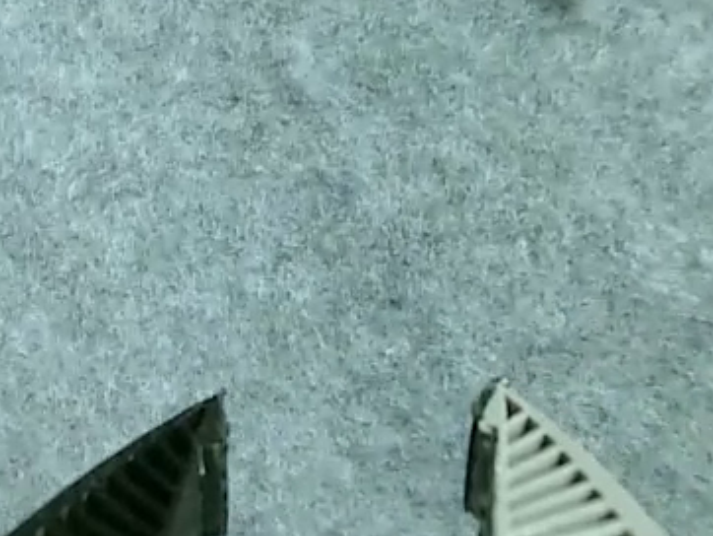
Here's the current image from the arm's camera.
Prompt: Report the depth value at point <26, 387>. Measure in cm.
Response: Around 20.2 centimetres

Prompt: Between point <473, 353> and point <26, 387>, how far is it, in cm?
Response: Around 10.3 centimetres

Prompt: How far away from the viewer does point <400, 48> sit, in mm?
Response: Around 206 millimetres

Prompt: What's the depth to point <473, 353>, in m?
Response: Around 0.191 metres

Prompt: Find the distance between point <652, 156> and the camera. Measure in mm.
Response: Around 194 millimetres

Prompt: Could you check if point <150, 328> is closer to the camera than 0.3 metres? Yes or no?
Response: Yes

